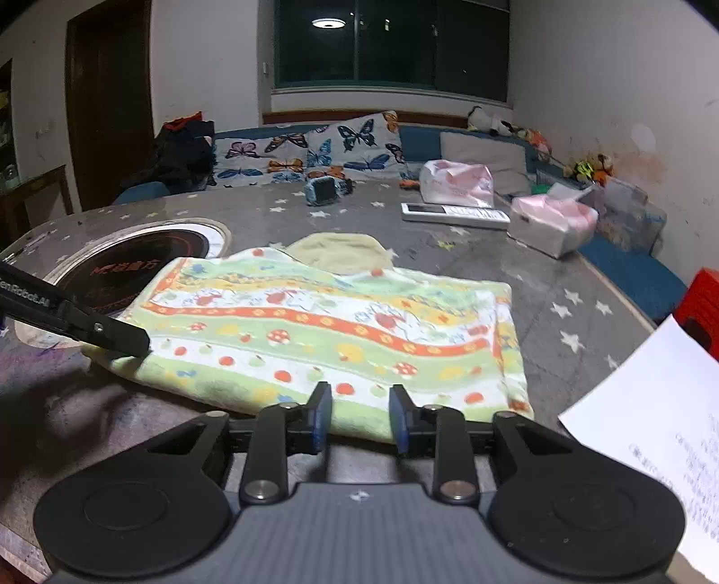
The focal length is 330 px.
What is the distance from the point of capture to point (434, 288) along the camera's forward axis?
26.2 centimetres

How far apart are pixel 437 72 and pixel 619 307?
2957mm

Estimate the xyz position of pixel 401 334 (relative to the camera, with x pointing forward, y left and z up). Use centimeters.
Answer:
(21.6, -2.7, -1.5)

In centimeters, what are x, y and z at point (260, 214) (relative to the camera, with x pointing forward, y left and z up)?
(46.8, 14.6, 14.3)

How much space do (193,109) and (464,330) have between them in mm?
2388

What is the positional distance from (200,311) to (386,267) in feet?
0.522

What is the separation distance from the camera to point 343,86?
7.357 feet

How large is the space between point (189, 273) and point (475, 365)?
25.2 centimetres

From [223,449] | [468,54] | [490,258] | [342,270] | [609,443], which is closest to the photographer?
[223,449]

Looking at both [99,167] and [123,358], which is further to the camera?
[99,167]

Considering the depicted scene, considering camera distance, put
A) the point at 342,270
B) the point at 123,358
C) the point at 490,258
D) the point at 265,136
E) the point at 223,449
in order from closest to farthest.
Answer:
the point at 223,449 < the point at 123,358 < the point at 342,270 < the point at 490,258 < the point at 265,136

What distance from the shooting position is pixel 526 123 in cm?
224.2

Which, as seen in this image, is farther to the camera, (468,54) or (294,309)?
(468,54)

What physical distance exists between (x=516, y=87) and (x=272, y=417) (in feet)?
10.783

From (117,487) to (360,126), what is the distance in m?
2.071

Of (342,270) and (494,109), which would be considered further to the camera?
(494,109)

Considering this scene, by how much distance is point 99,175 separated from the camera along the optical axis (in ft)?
6.196

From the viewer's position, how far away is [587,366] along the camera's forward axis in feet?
0.689

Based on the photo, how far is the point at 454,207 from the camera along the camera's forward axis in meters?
0.461

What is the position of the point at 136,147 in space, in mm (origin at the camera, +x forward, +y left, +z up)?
(1845, 1647, 1212)

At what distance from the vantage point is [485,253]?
0.365 m

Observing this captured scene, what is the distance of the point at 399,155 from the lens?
1.844 metres

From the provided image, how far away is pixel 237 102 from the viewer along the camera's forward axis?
1.791 m
